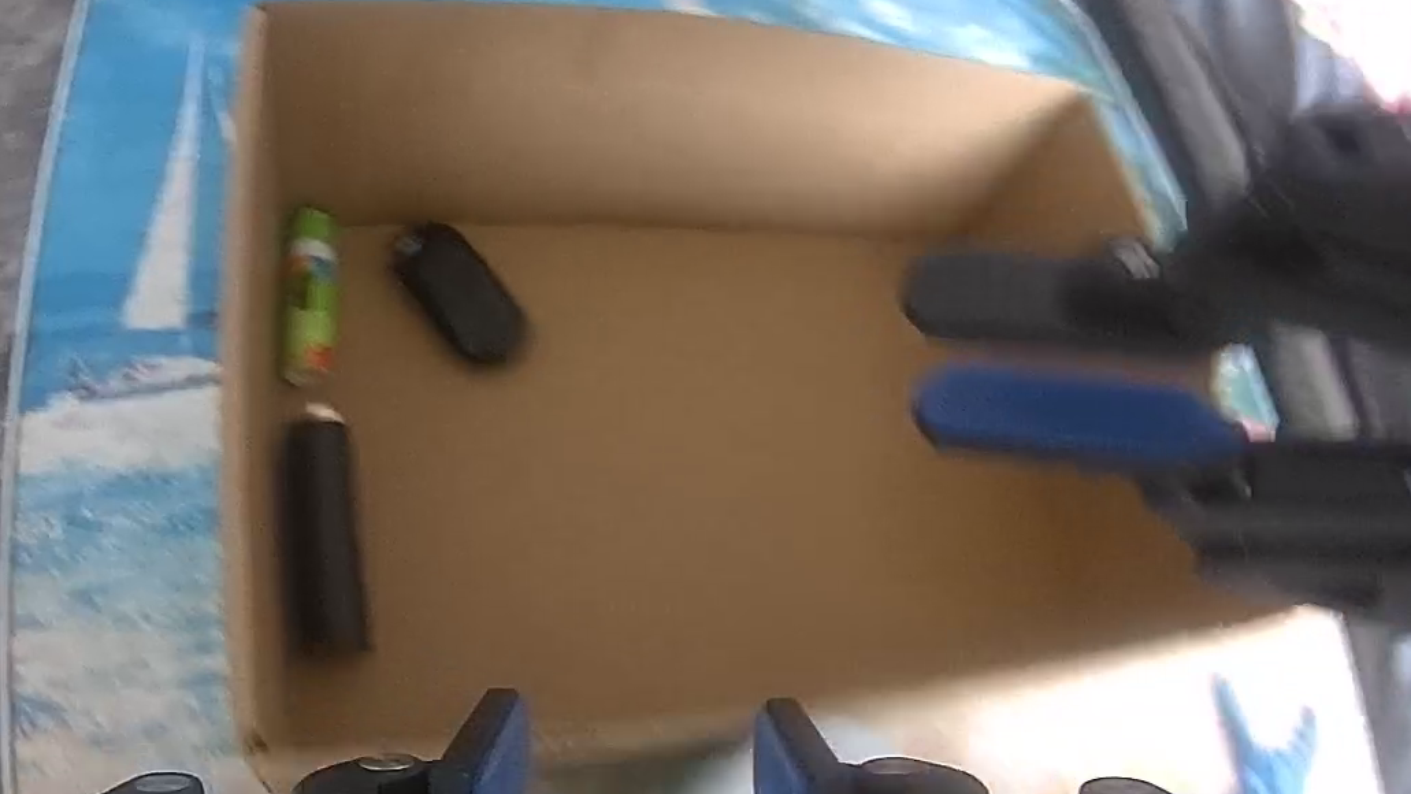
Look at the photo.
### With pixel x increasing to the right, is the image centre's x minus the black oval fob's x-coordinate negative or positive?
positive

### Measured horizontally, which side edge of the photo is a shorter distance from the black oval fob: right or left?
left

